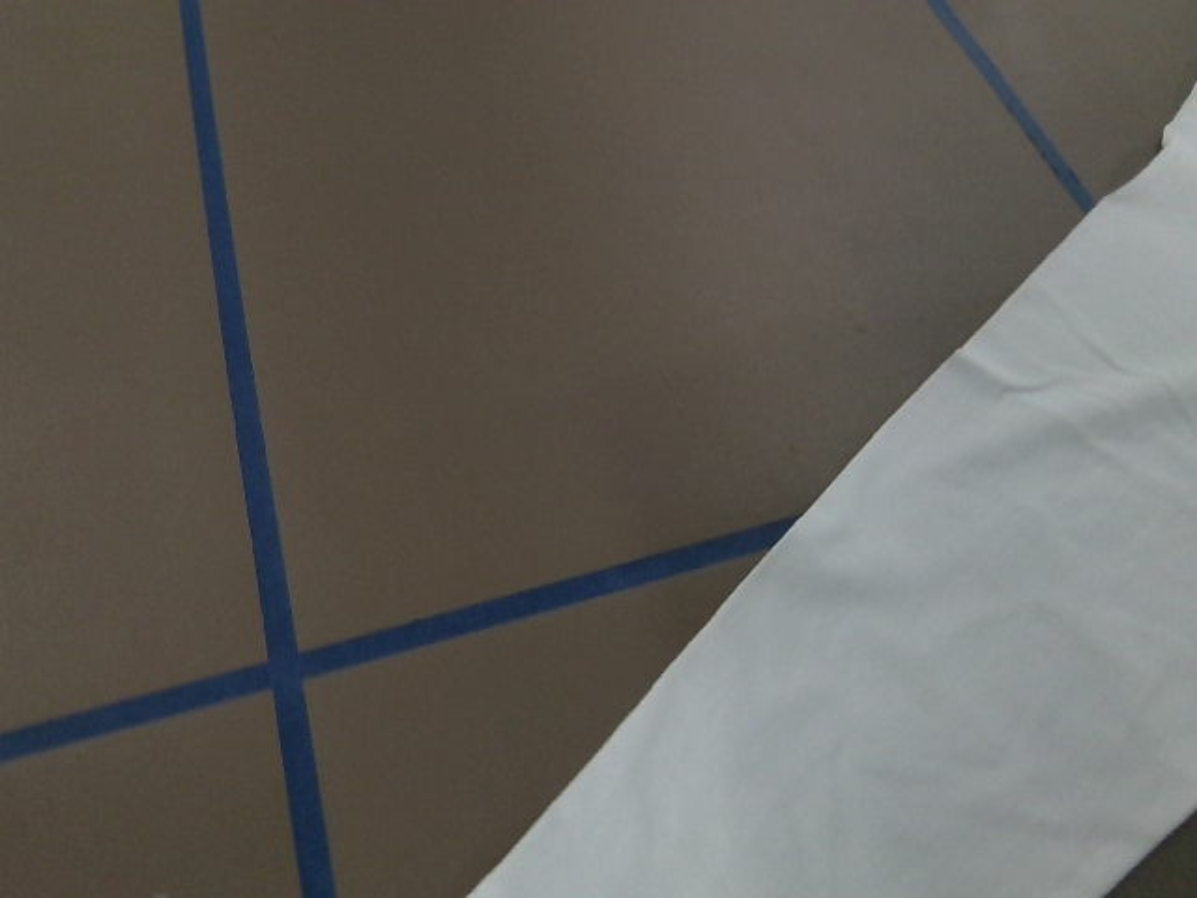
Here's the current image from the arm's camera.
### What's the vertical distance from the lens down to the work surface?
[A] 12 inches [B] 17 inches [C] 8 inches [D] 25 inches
A

